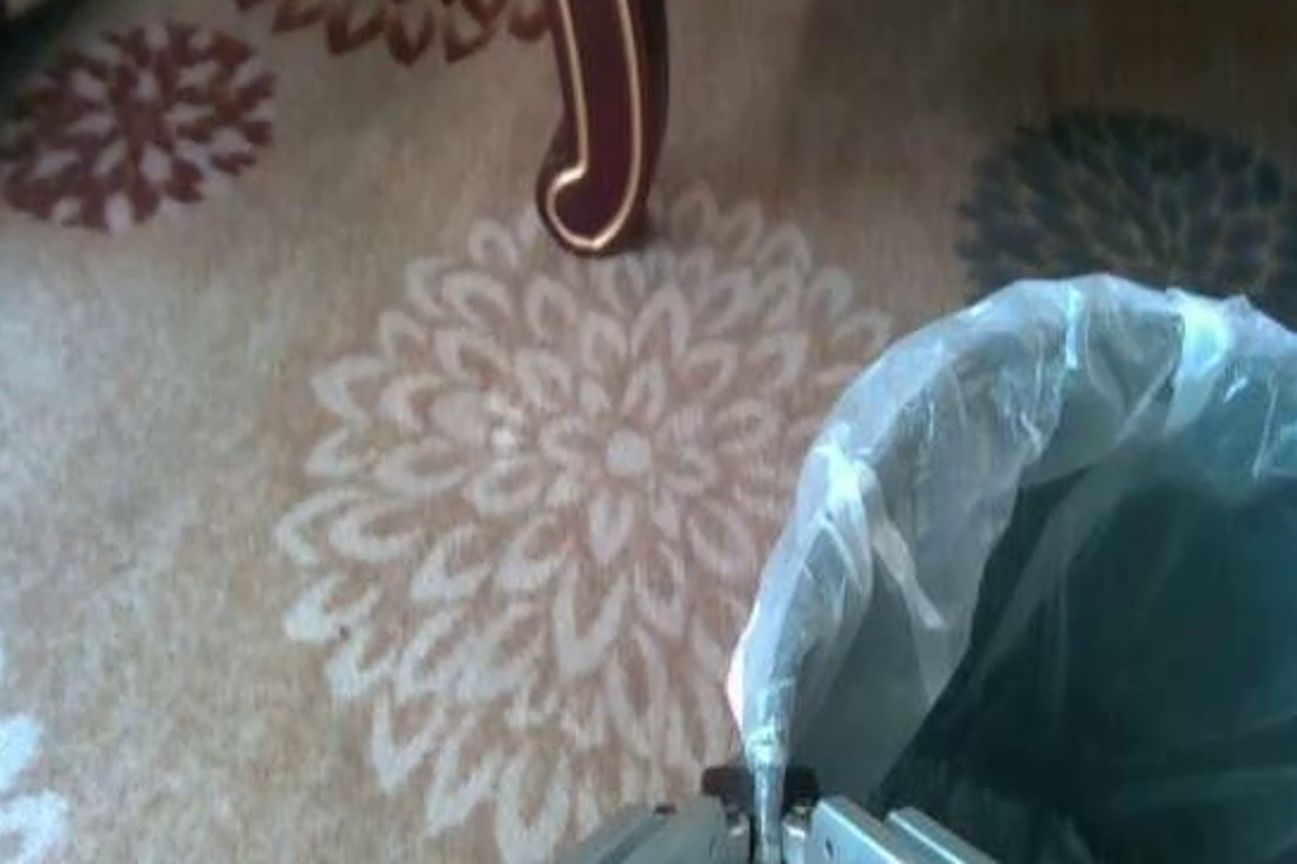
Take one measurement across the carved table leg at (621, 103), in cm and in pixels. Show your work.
True span: about 7.3 cm
Endpoints: (563, 102), (668, 104)
Span in pixels = sqrt((668 - 563)^2 + (104 - 102)^2) = 105 px
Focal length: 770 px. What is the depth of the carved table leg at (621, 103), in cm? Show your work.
Distance from the camera = focal length * true span / span in pixels = 770 * 7.3 / 105 = 53.5 cm
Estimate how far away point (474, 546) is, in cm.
50.2
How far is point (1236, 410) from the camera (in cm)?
21.3
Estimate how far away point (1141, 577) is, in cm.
23.7
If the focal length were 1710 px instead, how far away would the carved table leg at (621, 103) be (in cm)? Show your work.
Distance from the camera = focal length * true span / span in pixels = 1710 * 7.3 / 105 = 118.9 cm
